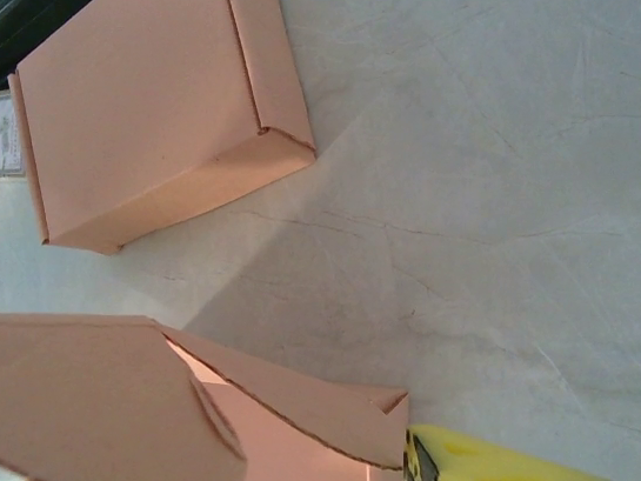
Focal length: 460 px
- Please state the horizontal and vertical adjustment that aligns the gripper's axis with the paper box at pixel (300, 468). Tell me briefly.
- About 0.4 centimeters to the left and 10.5 centimeters down.
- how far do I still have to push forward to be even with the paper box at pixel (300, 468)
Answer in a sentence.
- That'd be 8.7 centimeters.
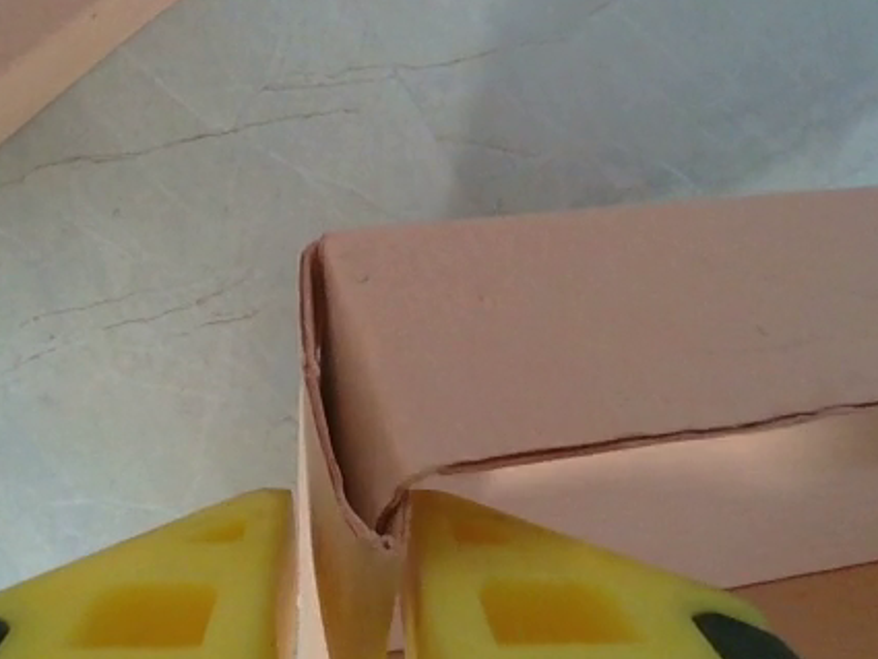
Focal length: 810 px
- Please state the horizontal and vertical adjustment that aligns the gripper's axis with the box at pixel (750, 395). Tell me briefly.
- About 4.2 centimeters to the right and 2.0 centimeters up.
